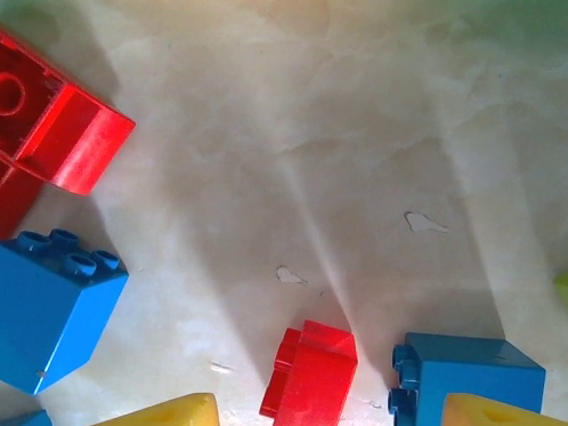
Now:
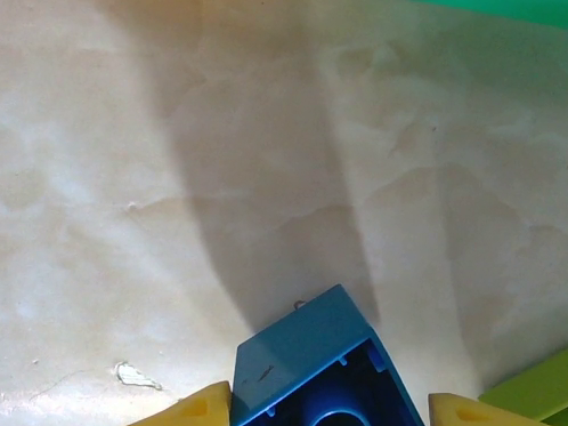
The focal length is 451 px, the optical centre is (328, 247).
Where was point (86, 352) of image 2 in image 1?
[254, 258]
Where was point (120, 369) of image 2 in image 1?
[278, 271]
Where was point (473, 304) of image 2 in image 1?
[543, 208]
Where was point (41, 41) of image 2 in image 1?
[223, 41]
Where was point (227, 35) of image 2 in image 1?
[346, 24]
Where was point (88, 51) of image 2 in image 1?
[253, 44]
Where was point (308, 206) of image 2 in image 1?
[410, 139]
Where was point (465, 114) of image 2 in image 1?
[523, 63]
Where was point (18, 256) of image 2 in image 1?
[208, 190]
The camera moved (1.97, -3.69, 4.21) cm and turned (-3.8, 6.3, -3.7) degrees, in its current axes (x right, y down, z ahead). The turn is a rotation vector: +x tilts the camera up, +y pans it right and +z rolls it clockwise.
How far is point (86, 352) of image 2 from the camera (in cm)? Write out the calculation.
In image 1: (254, 258)
Lens distortion: small
Without the rotation = (254, 258) rotated by (3.8, -6.3, 3.7) degrees = (202, 221)
Disparity in y = 221 - 352 = -131 px
Pixels from centre = 221 - 247 = -26 px
Depth = (focal length * move down - pixels from centre * move ahead) / disparity = (451 * (-3.69) - (-26) * 4.21) / (-131) = (-1664.19 - (-109.46)) / (-131) = -1554.73 / (-131) = 11.9 cm
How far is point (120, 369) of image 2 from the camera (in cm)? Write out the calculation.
In image 1: (278, 271)
Lens distortion: small
Without the rotation = (278, 271) rotated by (3.8, -6.3, 3.7) degrees = (227, 236)
Disparity in y = 236 - 369 = -133 px
Pixels from centre = 236 - 247 = -11 px
Depth = (focal length * move down - pixels from centre * move ahead) / disparity = (451 * (-3.69) - (-11) * 4.21) / (-133) = (-1664.19 - (-46.31)) / (-133) = -1617.88 / (-133) = 12.2 cm
